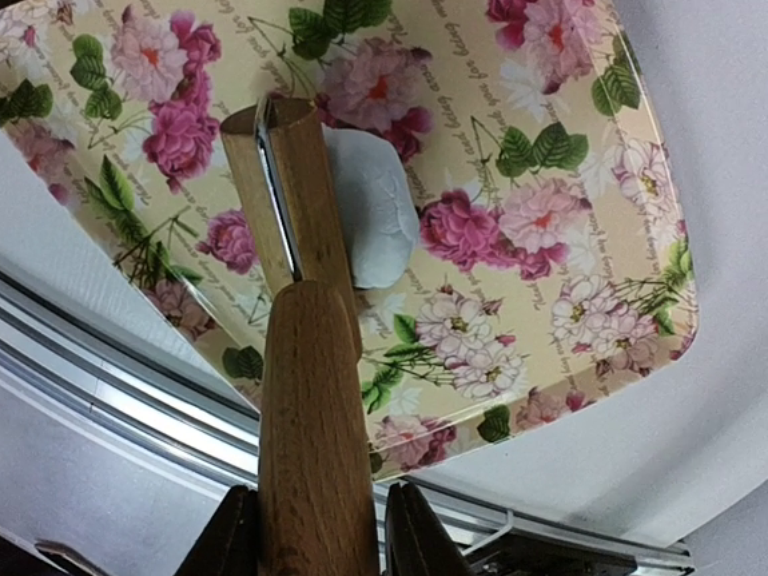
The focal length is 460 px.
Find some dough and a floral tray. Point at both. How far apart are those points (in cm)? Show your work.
Dough: at (371, 189), depth ≈ 14.9 cm
Floral tray: at (544, 296), depth ≈ 18.7 cm
Offset across the image ≈ 8.8 cm
Depth offset = 18.7 − 14.9 = 3.8 cm
Straight-line distance = √(offset across the image² + depth offset²) = √(8.8² + 3.8²) = 9.6 cm
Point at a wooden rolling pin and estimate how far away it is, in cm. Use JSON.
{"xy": [315, 489], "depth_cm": 8.2}
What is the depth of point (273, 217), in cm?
13.4
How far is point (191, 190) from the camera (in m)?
0.176
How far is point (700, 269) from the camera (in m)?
0.172
